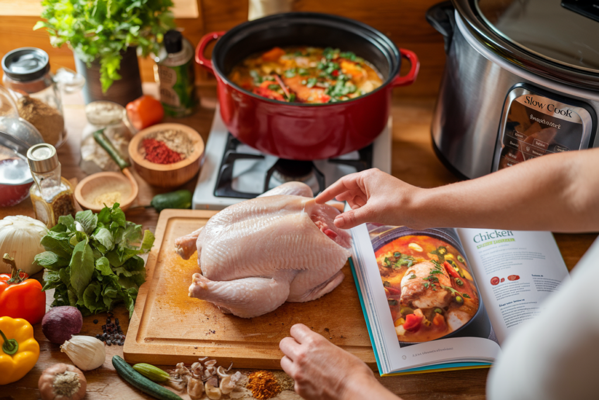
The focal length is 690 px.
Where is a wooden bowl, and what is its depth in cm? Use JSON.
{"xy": [167, 170], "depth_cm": 129.0}
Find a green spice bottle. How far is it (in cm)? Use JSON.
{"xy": [176, 75], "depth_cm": 143.0}
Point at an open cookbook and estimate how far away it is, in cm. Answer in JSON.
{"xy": [449, 292], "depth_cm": 112.1}
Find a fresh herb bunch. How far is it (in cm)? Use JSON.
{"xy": [94, 260], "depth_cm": 111.6}
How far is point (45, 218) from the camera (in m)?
1.21
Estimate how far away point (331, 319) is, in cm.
113.1
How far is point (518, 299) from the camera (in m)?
1.14
